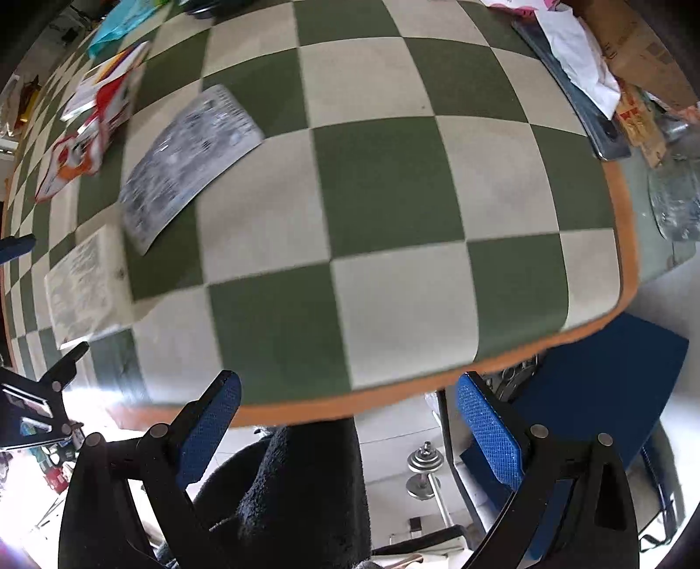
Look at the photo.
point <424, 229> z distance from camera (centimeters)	12.8
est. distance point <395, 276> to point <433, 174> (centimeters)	5.7
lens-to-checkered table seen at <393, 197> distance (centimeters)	12.7
